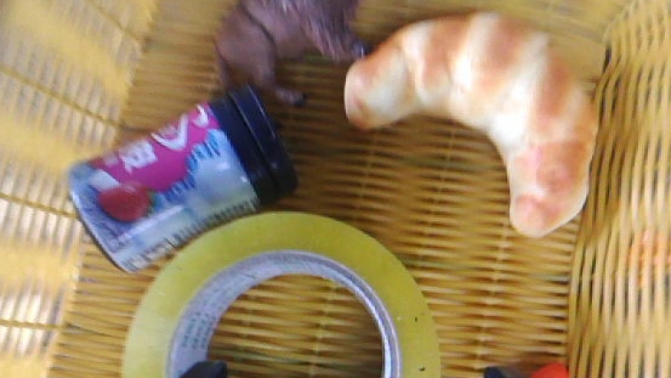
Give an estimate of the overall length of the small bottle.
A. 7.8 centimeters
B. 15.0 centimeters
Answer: A
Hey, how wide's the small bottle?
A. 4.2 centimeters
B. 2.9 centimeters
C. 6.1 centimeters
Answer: A
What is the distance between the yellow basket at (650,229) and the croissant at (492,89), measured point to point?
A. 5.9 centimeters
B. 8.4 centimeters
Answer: B
